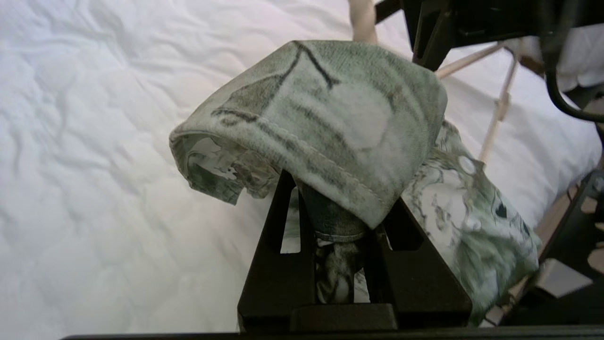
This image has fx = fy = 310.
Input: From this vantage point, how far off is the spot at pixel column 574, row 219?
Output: Roughly 47.0 cm.
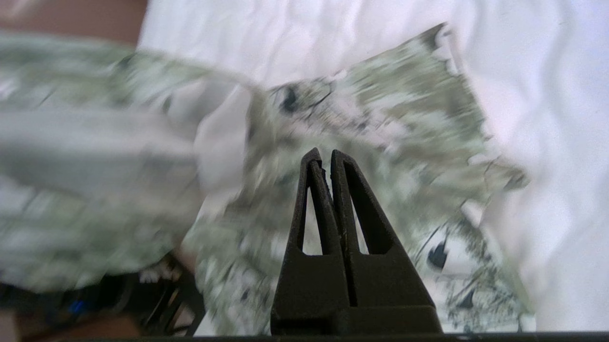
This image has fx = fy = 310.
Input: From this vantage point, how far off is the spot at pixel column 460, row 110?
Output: Roughly 27.0 cm.
